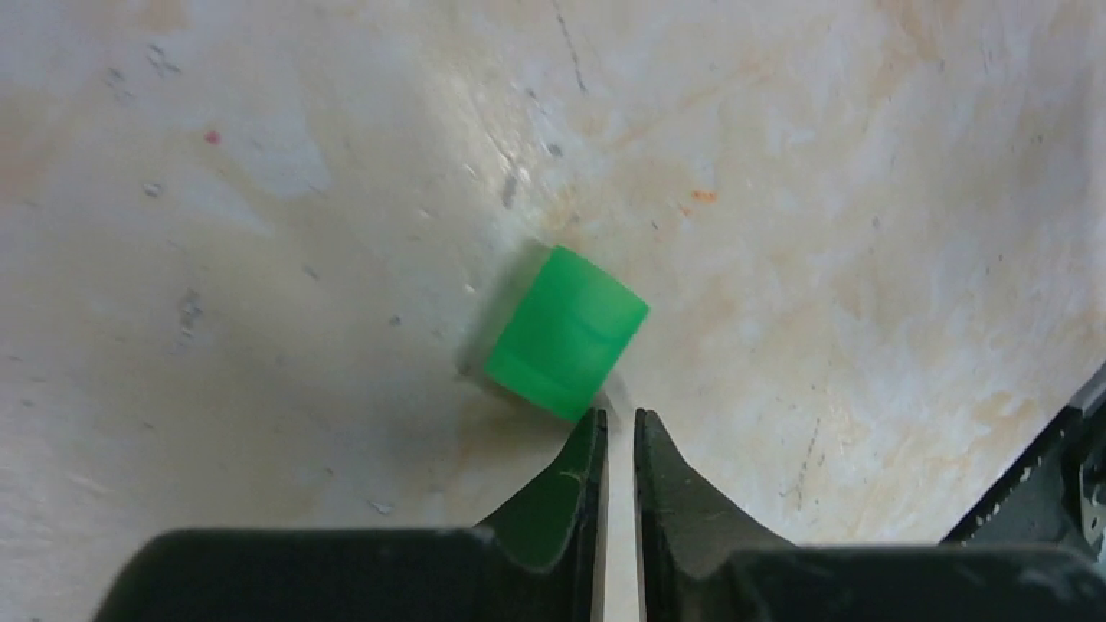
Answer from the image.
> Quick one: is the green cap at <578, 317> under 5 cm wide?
Yes.
